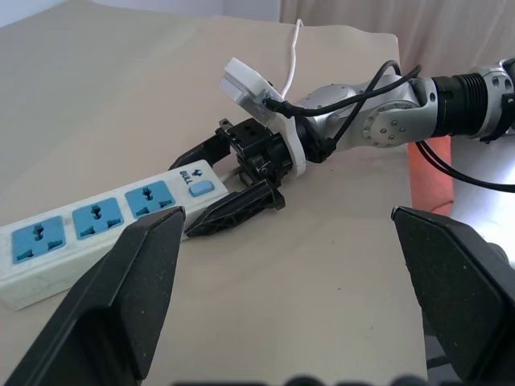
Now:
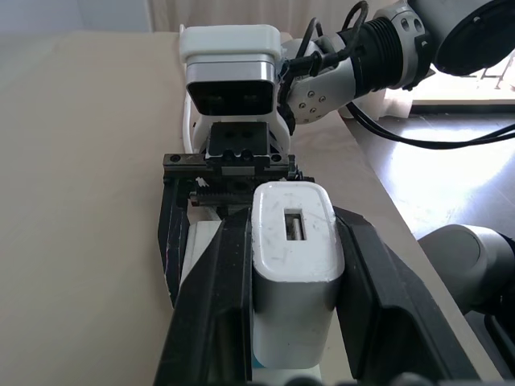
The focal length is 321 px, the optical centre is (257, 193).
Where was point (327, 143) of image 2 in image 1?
[377, 151]
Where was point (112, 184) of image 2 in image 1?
hidden
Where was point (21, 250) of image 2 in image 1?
[150, 174]
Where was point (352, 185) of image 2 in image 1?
[380, 188]
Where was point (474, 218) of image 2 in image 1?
out of view
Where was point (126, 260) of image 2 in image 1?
hidden
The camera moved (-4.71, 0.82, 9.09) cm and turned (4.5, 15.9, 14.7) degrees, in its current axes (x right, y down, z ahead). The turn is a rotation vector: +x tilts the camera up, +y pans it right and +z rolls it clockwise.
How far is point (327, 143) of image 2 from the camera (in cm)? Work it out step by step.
Same point in image 1: (377, 151)
Lens distortion: small
Without the rotation = (377, 151) rotated by (-4.5, -15.9, -14.7) degrees = (273, 162)
Disparity in x = 273 - 327 = -54 px
Pixels from centre = 273 - 257 = 16 px
Depth = (focal length * move right - pixels from centre * move ahead) / disparity = (321 * (-4.71) - 16 * 9.09) / (-54) = (-1511.91 - 145.44) / (-54) = -1657.35 / (-54) = 30.7 cm
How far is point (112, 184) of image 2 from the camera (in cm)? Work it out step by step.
Same point in image 1: hidden, so can't triangulate
Estimated depth ~ 25.3 cm
